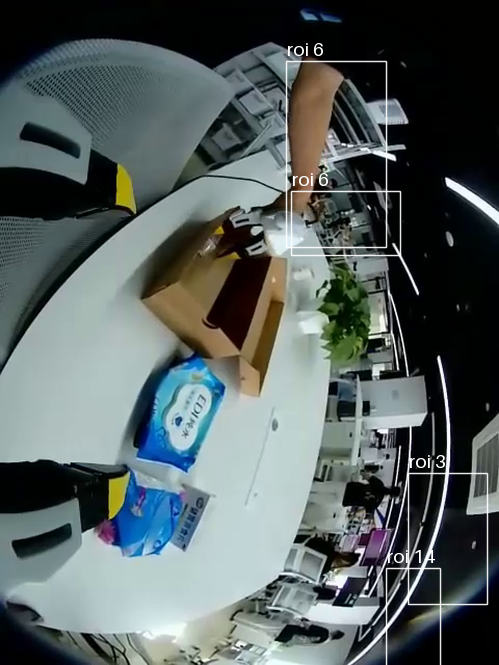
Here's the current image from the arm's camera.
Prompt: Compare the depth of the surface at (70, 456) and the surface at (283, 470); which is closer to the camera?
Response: surface at (70, 456)

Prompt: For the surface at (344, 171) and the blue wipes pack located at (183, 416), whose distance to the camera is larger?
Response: surface at (344, 171)

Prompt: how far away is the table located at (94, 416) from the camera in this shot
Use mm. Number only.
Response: 230

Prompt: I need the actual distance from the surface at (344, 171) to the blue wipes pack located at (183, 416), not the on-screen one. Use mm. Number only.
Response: 6918

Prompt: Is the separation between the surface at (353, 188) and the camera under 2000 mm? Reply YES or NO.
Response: NO.

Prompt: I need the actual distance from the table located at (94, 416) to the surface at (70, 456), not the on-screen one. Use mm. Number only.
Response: 66

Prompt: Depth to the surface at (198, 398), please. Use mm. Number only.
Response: 334

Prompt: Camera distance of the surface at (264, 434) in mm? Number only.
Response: 549

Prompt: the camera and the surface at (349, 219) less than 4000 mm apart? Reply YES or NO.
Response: NO.

